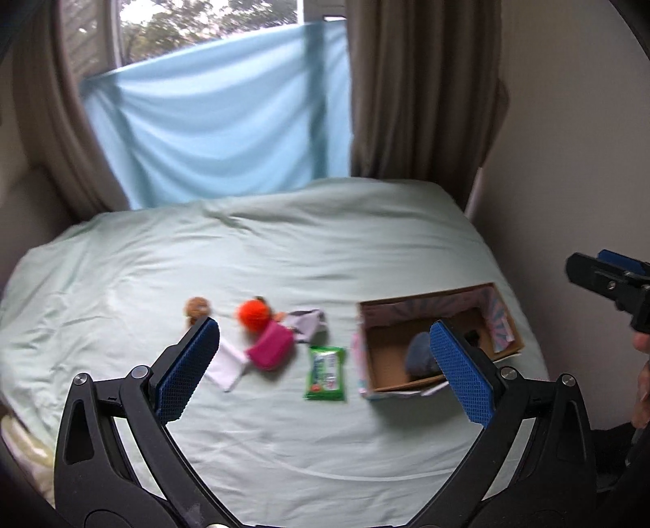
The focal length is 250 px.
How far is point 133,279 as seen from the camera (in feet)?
2.062

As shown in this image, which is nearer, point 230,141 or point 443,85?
point 443,85

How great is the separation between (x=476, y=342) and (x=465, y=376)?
1.532 ft

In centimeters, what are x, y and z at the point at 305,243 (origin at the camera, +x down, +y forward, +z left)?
(-1.7, 71.5, 5.8)

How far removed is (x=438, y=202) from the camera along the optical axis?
0.791m

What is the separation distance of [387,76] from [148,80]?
0.966 m

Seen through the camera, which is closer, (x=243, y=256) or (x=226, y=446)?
(x=226, y=446)

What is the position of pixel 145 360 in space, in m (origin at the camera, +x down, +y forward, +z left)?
(0.274, 0.452, 0.443)

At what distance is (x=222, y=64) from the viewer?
2.355 feet

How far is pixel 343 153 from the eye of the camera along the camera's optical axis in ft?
3.490

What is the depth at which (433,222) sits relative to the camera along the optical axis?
746 millimetres

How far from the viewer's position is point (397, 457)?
32.5cm

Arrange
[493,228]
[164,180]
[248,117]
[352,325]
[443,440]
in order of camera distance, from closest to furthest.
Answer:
[443,440], [352,325], [493,228], [248,117], [164,180]

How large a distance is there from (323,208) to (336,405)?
563mm

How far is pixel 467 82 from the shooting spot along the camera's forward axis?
0.652 m

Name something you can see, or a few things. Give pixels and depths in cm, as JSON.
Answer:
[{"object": "cardboard box", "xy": [513, 337], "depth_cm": 37.9}, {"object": "orange plush ball", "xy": [254, 316], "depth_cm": 49.9}, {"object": "white cloth", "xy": [228, 364], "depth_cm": 47.0}, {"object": "small brown plush", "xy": [197, 307], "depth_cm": 52.3}, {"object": "rolled grey-blue cloth", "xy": [421, 358], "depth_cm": 40.2}, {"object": "green wipes pack", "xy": [326, 373], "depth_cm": 44.2}]

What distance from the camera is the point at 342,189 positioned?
81.1cm

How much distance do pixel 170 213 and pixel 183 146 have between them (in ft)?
1.100
